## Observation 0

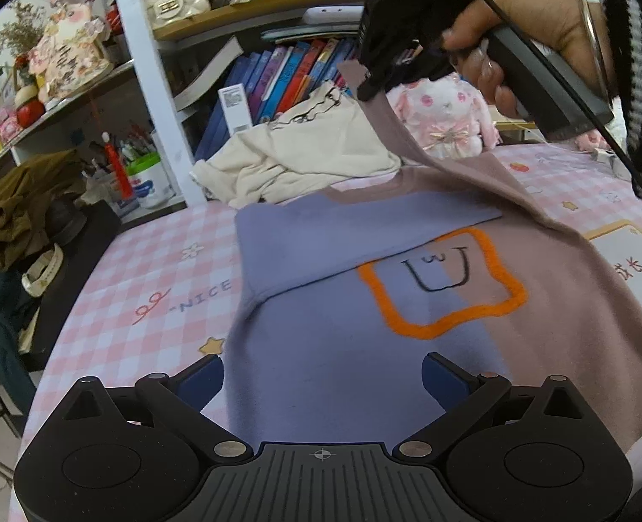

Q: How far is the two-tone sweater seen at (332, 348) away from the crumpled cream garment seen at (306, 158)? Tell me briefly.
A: I get 34.4 cm.
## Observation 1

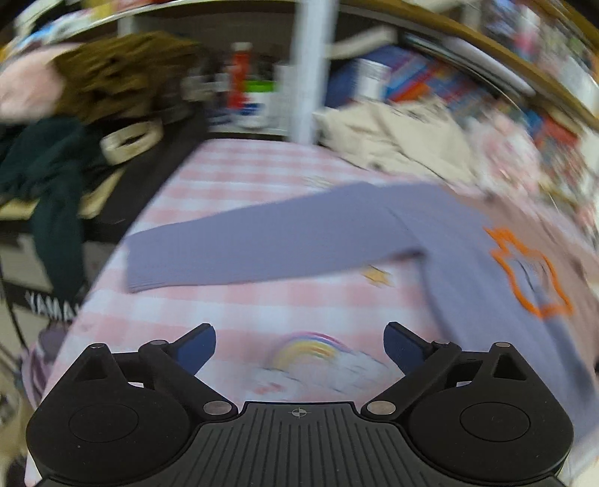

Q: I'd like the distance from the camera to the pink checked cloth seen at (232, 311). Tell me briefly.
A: About 21.6 cm.
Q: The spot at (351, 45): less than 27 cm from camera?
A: No
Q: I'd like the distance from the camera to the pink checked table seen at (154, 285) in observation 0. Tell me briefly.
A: About 36.5 cm.
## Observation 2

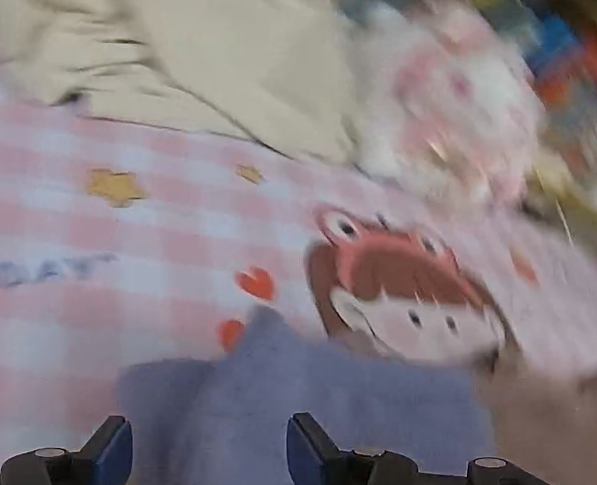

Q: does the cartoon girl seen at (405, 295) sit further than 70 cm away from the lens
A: No
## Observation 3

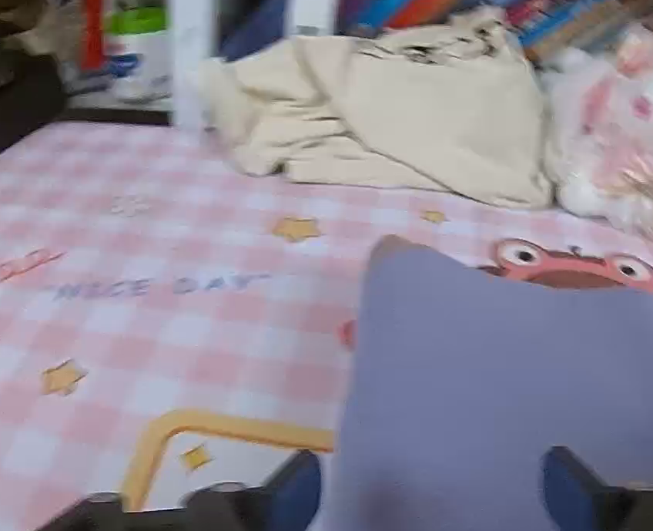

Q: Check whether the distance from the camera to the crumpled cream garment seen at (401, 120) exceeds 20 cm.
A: Yes
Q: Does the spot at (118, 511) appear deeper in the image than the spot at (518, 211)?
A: No
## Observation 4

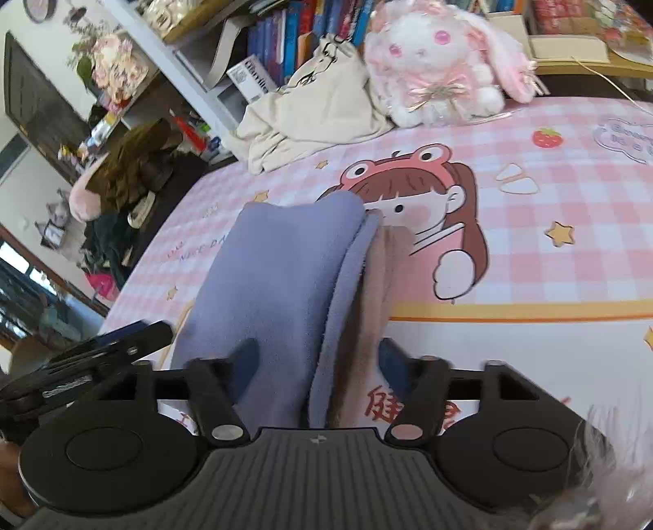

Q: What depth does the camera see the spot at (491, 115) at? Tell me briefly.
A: Its depth is about 29.6 cm.
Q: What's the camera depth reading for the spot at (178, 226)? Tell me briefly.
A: I'd estimate 59.7 cm.
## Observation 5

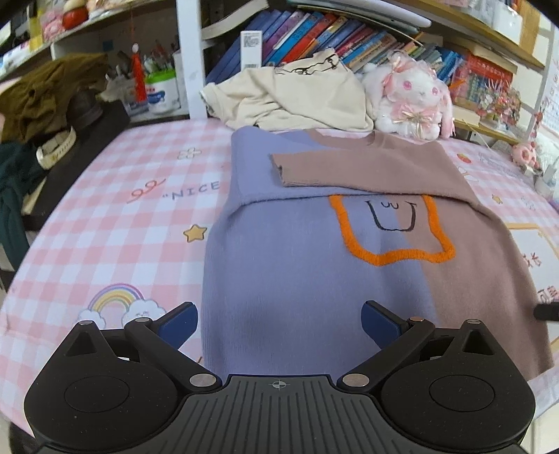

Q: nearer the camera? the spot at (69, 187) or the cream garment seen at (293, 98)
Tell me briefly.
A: It's the spot at (69, 187).
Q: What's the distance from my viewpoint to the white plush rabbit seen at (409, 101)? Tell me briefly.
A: 41.1 cm, roughly.
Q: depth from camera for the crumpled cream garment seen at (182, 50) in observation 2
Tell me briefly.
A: It's about 39.5 cm away.
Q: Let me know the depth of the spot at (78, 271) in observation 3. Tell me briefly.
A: About 37.1 cm from the camera.
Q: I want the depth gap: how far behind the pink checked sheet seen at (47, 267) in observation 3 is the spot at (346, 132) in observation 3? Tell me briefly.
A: The spot at (346, 132) in observation 3 is 12.8 cm farther back.
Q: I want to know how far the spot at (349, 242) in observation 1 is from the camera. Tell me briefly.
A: 29.1 cm from the camera.
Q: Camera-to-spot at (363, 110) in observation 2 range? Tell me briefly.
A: I'd estimate 46.3 cm.
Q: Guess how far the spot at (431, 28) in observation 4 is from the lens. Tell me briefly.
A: Around 23.7 cm.
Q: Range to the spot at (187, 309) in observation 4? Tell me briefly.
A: I'd say 38.0 cm.
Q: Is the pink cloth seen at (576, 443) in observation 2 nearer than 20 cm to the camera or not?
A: No
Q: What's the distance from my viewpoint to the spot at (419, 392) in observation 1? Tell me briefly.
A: Its depth is about 6.4 cm.
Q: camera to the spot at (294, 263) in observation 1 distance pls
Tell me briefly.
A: It's 26.3 cm away.
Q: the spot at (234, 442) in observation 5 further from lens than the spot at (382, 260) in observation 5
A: No
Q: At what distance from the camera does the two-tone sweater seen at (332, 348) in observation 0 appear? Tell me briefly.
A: I'd estimate 23.7 cm.
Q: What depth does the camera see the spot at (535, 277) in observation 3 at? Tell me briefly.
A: It's 38.7 cm away.
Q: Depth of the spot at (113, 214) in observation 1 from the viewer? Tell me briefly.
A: I'd estimate 27.9 cm.
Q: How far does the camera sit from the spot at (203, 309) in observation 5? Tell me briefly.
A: Somewhere near 19.3 cm.
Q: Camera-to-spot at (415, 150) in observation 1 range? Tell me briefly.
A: The depth is 47.0 cm.
